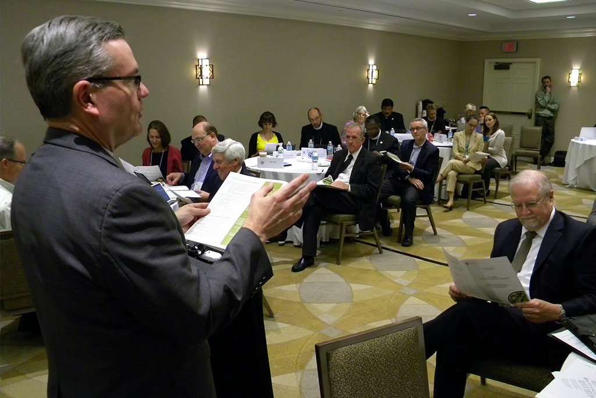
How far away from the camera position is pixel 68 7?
649 cm

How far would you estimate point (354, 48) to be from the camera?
10250 millimetres

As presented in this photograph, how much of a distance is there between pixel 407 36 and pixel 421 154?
664cm

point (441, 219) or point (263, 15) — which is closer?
point (441, 219)

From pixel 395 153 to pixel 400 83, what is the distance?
5.51 m

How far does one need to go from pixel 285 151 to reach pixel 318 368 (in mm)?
4859

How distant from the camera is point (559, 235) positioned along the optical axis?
7.52 feet

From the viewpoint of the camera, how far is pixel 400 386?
5.61ft

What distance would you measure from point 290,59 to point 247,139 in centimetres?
173

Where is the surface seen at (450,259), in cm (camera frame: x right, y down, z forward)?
(68, 27, 219)

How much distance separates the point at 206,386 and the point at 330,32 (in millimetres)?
9395

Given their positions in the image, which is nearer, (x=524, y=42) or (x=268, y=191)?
(x=268, y=191)

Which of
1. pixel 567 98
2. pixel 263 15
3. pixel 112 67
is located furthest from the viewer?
pixel 567 98

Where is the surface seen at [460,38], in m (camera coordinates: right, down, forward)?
(4.38, -4.32, 13.19)

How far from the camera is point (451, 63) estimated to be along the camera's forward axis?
520 inches

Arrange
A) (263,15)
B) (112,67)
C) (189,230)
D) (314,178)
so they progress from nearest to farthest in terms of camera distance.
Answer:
(112,67), (189,230), (314,178), (263,15)

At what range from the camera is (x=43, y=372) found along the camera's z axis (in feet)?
10.3

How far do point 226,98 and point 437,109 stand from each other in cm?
492

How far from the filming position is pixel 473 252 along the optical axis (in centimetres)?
530

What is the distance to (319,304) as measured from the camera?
403 cm

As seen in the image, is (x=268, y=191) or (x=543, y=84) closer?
(x=268, y=191)

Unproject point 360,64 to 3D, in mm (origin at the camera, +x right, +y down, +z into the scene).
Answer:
(1335, -2863, 10445)

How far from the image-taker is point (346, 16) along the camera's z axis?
9570 mm
